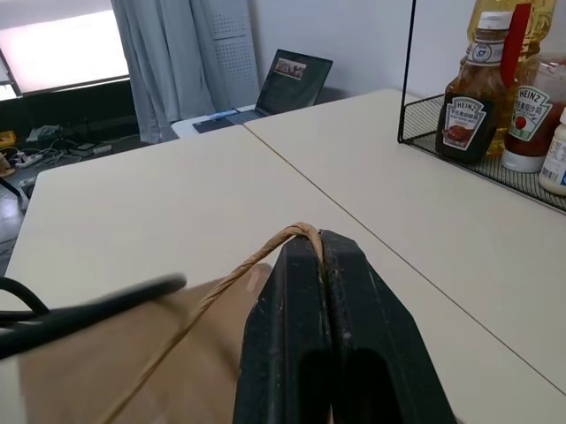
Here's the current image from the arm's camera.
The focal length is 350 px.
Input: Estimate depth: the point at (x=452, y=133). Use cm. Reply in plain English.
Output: It's about 49.6 cm away.
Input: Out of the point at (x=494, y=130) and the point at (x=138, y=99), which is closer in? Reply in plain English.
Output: It's the point at (x=494, y=130).
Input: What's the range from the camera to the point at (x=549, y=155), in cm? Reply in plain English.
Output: Roughly 41.3 cm from the viewpoint.
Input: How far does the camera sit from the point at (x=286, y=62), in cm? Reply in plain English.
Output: Looks like 115.6 cm.
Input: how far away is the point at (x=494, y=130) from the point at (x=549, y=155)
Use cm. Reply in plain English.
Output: approx 7.8 cm
